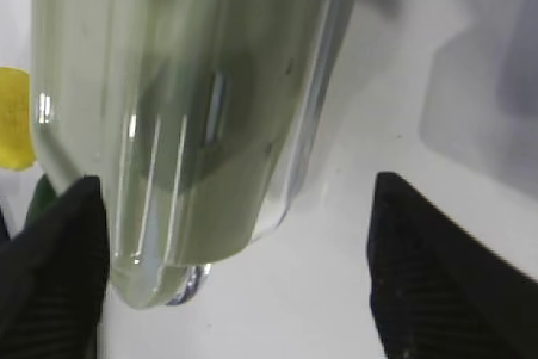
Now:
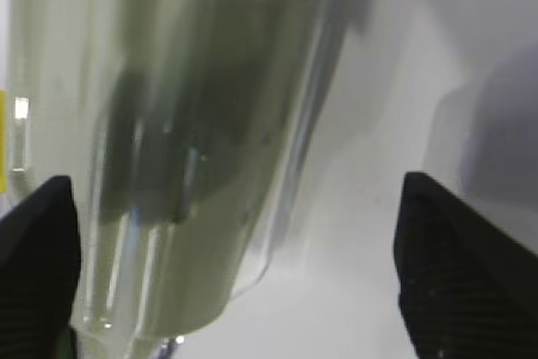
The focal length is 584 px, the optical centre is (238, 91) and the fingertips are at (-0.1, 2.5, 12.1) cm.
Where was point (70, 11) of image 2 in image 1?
out of view
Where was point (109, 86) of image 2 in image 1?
[136, 21]
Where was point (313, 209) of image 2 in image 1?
[331, 151]
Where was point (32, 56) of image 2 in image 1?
[56, 10]
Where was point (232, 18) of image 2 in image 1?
out of view
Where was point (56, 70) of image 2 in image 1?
[82, 19]
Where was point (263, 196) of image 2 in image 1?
[284, 132]
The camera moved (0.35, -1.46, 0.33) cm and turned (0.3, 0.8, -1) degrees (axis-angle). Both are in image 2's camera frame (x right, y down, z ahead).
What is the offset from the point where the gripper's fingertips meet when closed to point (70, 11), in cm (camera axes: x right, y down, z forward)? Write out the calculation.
Match in image 1: out of view, so can't triangulate
Estimated depth ~ 14.5 cm
Right of the camera = (x - centre x) * depth / focal length = (70 - 238) * 14.5 / 584 = -4.2 cm
Down from the camera = (y - centre y) * depth / focal length = (11 - 91) * 14.5 / 584 = -2.0 cm
Offset = (right, down, depth) - fingertips = (-4.2, -2.0, 14.5) - (-0.1, 2.5, 12.1) = (-4.1, -4.5, 2.4) cm
Is that point where the fingertips would close? no
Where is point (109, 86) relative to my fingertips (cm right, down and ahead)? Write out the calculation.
Match in image 1: (136, 21)
Lens distortion: small
Without the rotation = (136, 21) rotated by (-0.3, -0.8, 1) degrees = (129, 22)
Disparity in y = 22 - 86 = -64 px
Pixels from centre = 22 - 91 = -69 px
Depth = (focal length * move down - pixels from centre * move ahead) / disparity = (584 * (-1.46) - (-69) * 0.33) / (-64) = (-852.64 - (-22.77)) / (-64) = -829.87 / (-64) = 13.0 cm
Right of the camera = (x - centre x) * depth / focal length = (109 - 238) * 13.0 / 584 = -2.9 cm
Down from the camera = (y - centre y) * depth / focal length = (86 - 91) * 13.0 / 584 = -0.1 cm
Offset = (right, down, depth) - fingertips = (-2.9, -0.1, 13.0) - (-0.1, 2.5, 12.1) = (-2.8, -2.6, 0.9) cm
Is that point where the fingertips would close? no
